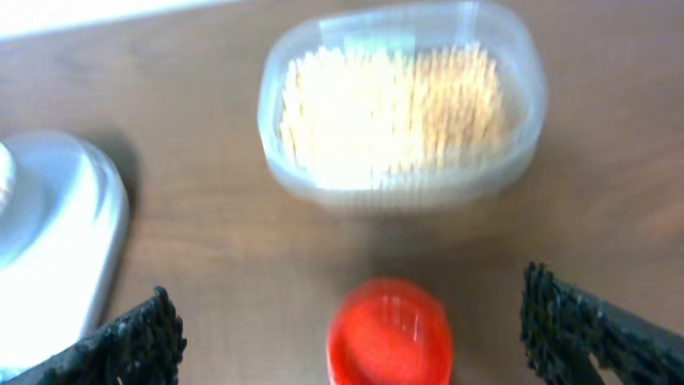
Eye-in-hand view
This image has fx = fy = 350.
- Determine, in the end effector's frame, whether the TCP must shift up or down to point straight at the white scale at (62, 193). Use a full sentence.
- In the end effector's frame, the vertical direction toward the white scale at (62, 193) is down.
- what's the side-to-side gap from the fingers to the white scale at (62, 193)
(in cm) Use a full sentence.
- The sideways correction needed to align the end effector with the white scale at (62, 193) is 19.8 centimetres left.
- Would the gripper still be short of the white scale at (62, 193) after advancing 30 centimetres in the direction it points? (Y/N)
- N
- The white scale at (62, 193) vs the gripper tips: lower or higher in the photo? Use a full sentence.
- The white scale at (62, 193) is higher in the photo.
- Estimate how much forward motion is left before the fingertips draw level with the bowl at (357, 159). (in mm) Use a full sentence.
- For the fingertips to be even with the bowl at (357, 159), the arm must advance 111 millimetres.
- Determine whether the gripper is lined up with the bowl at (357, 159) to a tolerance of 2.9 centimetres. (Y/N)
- Y
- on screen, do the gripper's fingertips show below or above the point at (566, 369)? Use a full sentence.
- The gripper's fingertips appear above the point at (566, 369) in the frame.
